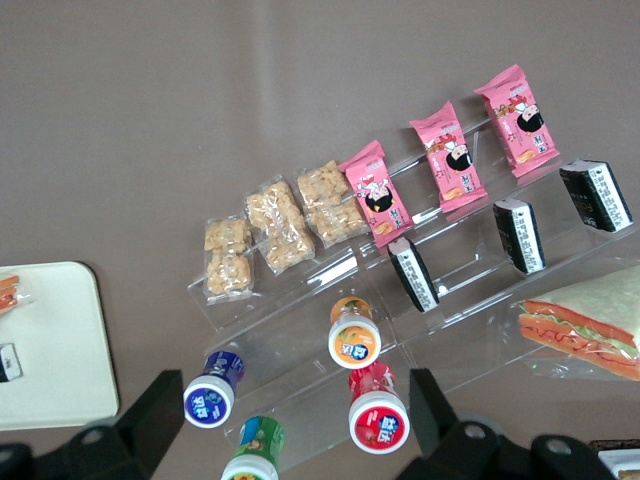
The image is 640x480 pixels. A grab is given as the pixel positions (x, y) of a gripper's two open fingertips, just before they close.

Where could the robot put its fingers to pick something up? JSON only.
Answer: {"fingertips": [[482, 226], [548, 240]]}

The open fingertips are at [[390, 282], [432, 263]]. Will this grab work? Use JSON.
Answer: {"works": true}

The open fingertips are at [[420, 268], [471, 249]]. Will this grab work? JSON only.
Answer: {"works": false, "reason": "finger_hits_object"}

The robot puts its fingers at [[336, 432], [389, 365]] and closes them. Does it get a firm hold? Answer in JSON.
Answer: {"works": true}

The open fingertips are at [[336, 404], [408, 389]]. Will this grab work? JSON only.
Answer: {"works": true}

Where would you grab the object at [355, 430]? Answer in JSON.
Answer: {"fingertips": [[335, 402], [410, 391]]}

